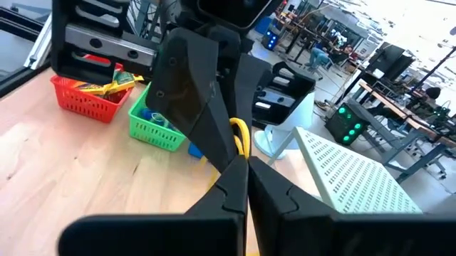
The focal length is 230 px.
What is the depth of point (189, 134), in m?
0.139
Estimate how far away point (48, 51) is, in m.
0.483
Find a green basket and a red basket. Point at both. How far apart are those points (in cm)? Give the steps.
Green basket: pixel (147, 131), depth ~ 42.2 cm
Red basket: pixel (94, 107), depth ~ 40.9 cm
Offset across the image ~ 10.2 cm
Depth offset = 42.2 - 40.9 = 1.3 cm
Total distance = sqrt(offset across the image**2 + depth offset**2) = sqrt(10.2**2 + 1.3**2) = 10.3 cm
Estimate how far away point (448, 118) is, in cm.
283.7
